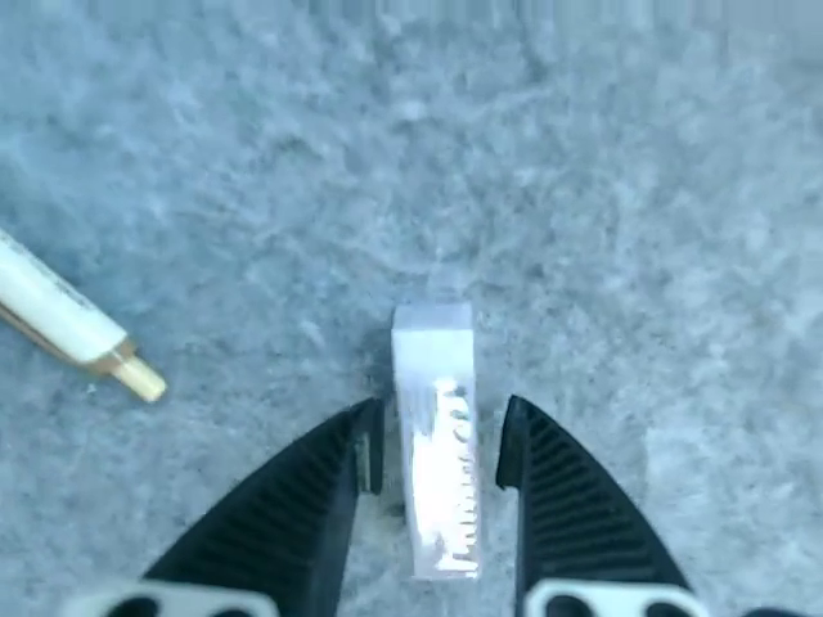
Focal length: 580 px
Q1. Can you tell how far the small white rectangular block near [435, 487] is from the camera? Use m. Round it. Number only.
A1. 0.12

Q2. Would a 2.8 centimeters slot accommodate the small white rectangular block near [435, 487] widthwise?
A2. Yes.

